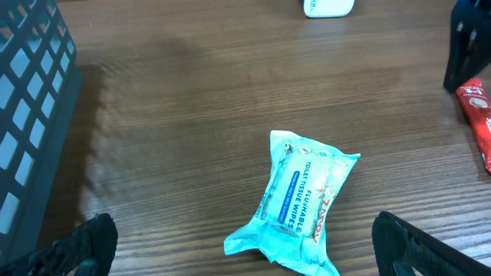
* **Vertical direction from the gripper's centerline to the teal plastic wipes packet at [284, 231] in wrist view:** down
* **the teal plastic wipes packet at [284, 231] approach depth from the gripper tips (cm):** 5.5
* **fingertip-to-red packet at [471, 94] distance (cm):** 34.9
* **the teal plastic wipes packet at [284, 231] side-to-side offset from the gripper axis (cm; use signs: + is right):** 2.7
